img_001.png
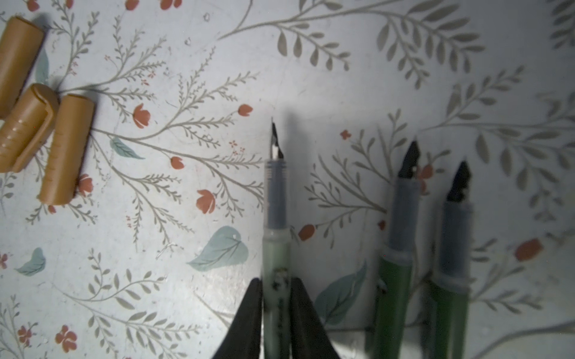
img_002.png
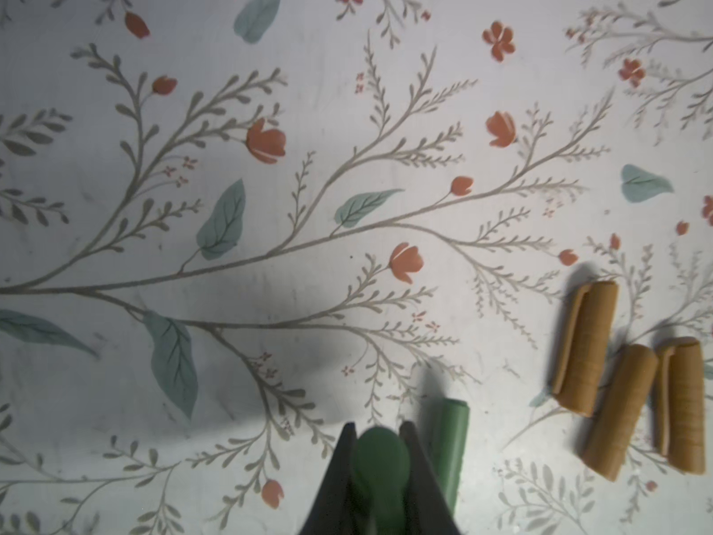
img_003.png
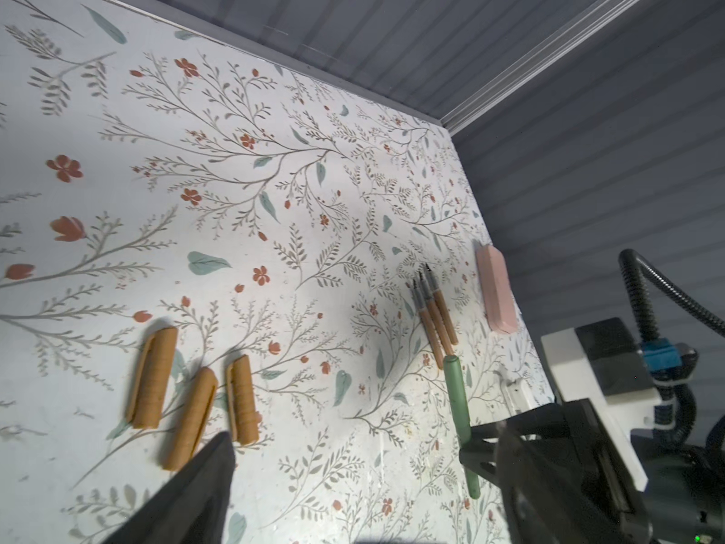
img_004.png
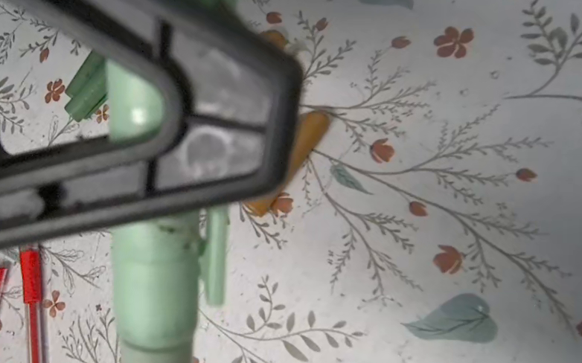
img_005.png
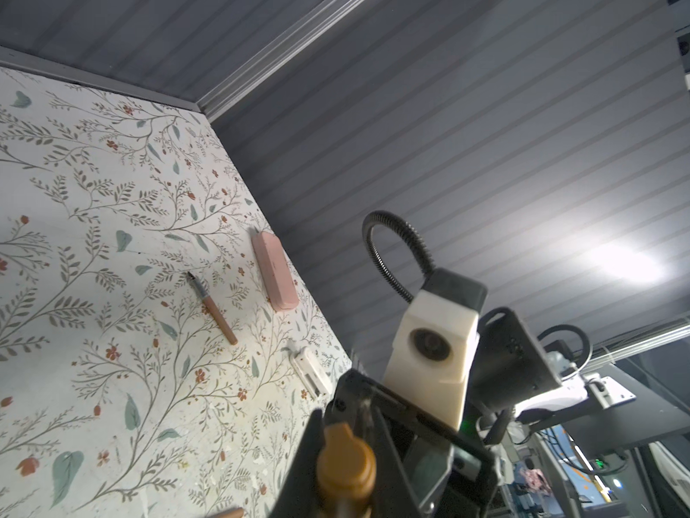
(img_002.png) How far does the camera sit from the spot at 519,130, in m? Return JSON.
{"result_m": 0.14}
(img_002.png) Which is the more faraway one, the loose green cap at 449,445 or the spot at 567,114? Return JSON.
{"result": "spot at 567,114"}
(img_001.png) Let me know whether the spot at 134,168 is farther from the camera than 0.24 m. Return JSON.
{"result": false}
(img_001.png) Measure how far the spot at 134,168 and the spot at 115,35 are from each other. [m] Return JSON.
{"result_m": 0.07}
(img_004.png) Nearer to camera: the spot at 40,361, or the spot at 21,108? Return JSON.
{"result": "spot at 40,361"}
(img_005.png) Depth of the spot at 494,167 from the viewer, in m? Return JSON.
{"result_m": 0.68}
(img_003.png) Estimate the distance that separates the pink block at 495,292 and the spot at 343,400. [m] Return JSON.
{"result_m": 0.39}
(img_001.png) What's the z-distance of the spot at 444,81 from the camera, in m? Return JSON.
{"result_m": 0.08}
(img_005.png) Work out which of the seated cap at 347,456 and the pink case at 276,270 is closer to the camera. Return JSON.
{"result": "seated cap"}
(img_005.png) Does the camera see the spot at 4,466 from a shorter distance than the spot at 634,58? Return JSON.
{"result": true}
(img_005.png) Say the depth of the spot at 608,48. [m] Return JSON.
{"result_m": 0.59}
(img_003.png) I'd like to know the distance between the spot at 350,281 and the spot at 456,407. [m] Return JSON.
{"result_m": 0.17}
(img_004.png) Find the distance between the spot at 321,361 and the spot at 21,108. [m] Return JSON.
{"result_m": 0.25}
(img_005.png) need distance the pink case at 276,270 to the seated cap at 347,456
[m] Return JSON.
{"result_m": 0.55}
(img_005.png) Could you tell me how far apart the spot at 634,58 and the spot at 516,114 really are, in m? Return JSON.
{"result_m": 0.23}
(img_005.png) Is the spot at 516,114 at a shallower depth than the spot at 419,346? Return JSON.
{"result": false}
